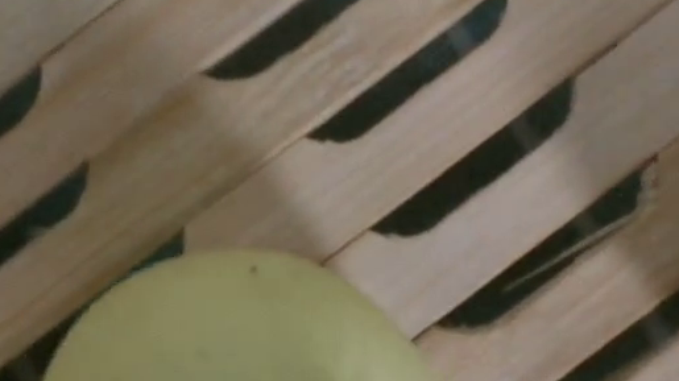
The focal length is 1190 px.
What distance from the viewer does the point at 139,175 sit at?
146 millimetres

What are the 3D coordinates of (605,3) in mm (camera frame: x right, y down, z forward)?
(32, -23, 153)

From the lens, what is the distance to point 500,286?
0.149 metres

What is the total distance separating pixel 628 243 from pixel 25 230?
0.073 metres

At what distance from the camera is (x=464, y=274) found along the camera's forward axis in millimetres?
148

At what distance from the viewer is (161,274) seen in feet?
0.403

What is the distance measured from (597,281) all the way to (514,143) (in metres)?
0.019

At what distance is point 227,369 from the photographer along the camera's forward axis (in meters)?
0.110

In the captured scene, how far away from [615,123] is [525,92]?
1.1cm

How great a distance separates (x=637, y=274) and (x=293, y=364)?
54 millimetres

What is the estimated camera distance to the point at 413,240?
148 millimetres

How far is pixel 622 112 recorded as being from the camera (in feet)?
0.497

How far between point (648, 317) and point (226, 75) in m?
0.059

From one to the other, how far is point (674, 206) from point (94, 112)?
0.233 ft

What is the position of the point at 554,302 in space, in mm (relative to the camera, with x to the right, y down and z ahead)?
(25, 14, 148)

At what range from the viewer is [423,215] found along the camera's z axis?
0.150m

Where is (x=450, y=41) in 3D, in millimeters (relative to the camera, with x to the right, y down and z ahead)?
(14, -19, 153)

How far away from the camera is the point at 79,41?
147 mm
